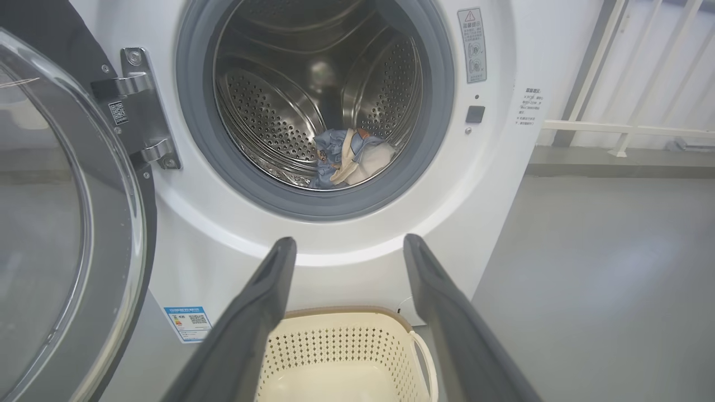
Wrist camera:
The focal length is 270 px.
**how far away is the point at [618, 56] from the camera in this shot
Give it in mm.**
approx. 1083 millimeters

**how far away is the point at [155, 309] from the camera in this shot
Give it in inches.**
approx. 23.1 inches

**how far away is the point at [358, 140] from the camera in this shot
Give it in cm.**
approx. 45.9 centimeters

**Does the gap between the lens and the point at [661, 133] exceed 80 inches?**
no

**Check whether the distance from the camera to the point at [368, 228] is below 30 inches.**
yes

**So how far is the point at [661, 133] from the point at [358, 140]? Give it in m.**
approx. 1.681 meters

